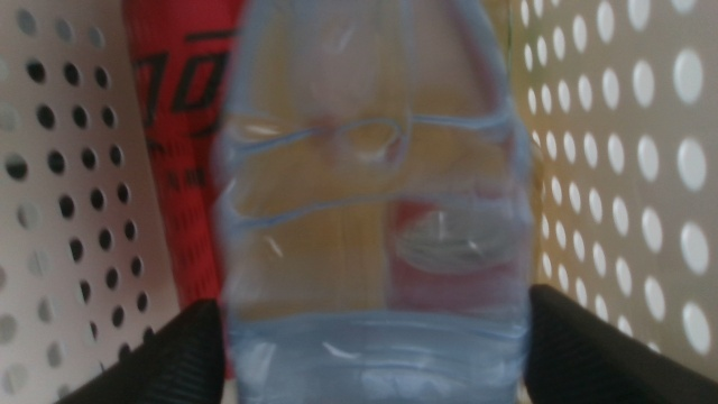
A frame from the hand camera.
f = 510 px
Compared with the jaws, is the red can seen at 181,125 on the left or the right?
Left
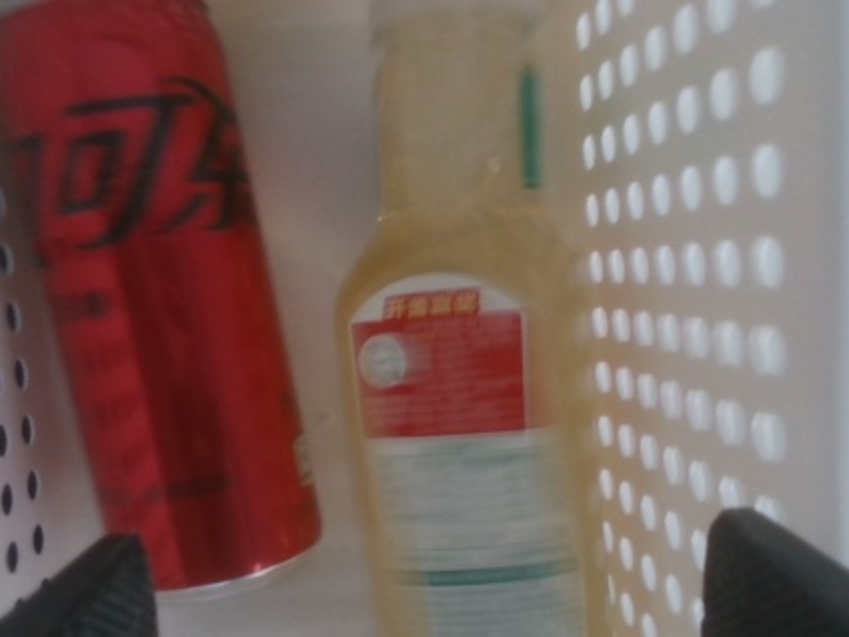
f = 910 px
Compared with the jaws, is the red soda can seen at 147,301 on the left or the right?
Left
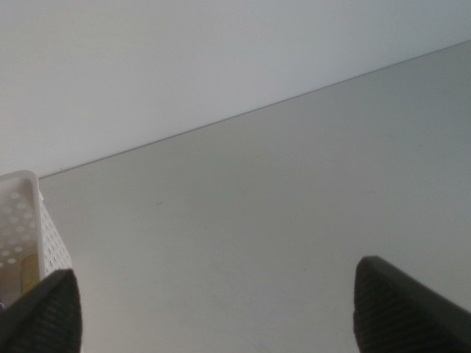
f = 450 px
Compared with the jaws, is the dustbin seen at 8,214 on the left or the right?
Left
